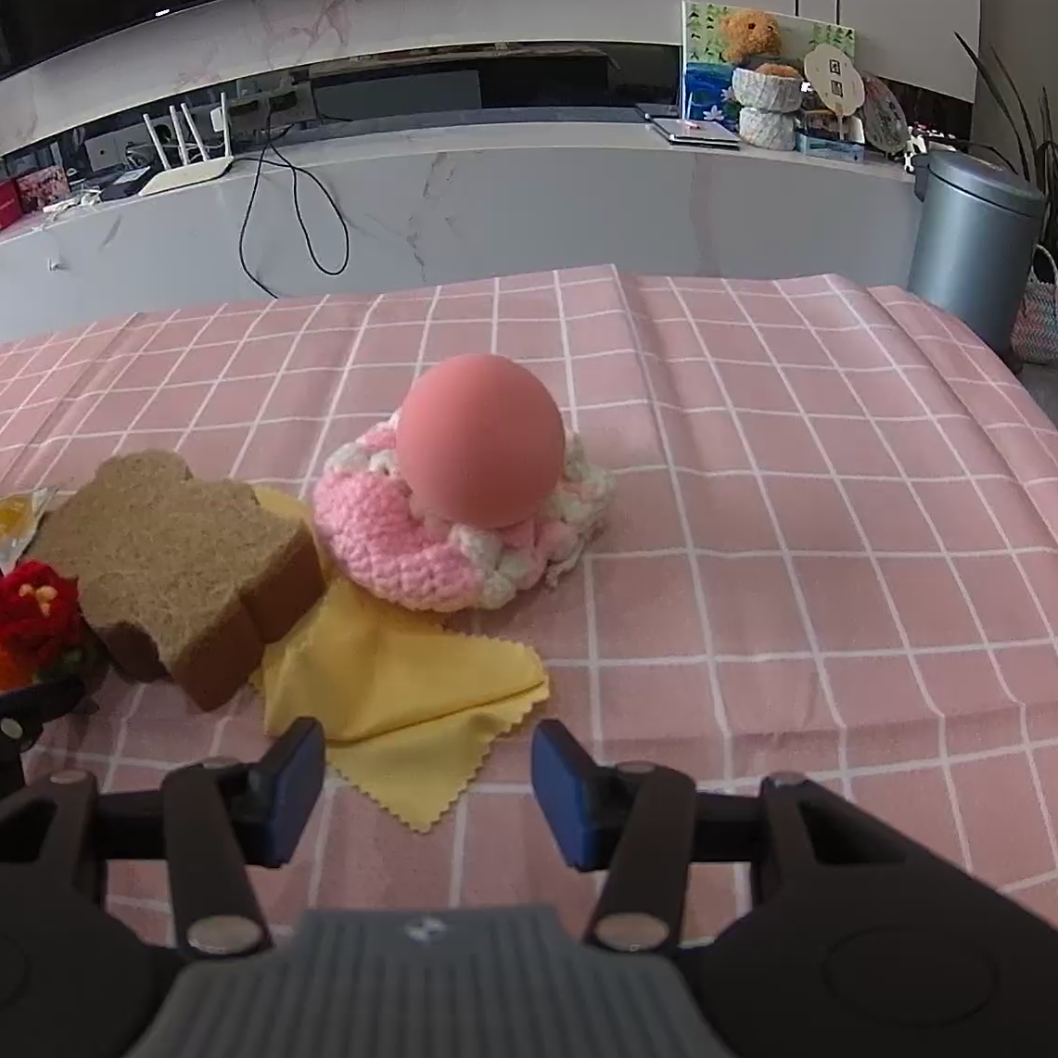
Teleop here, how wide is the pink ball near (478,424) so I can set the jaws? (in m) Tell me briefly.
Answer:
Maybe 0.051 m.
The grey bin near (967,261) — depth? (in m) Tell me briefly.
Answer:
The camera is 0.864 m from the grey bin near (967,261).
